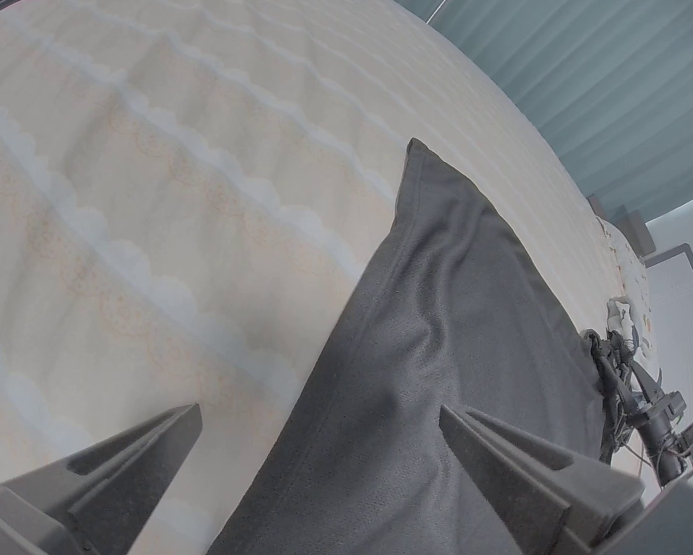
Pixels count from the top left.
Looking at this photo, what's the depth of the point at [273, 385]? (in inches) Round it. 4 in
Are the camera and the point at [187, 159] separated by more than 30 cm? no
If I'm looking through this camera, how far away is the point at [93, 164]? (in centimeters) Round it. 9 cm
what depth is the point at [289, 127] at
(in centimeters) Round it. 17 cm
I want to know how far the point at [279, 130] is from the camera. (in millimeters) 164 mm
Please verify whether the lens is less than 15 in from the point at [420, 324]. yes
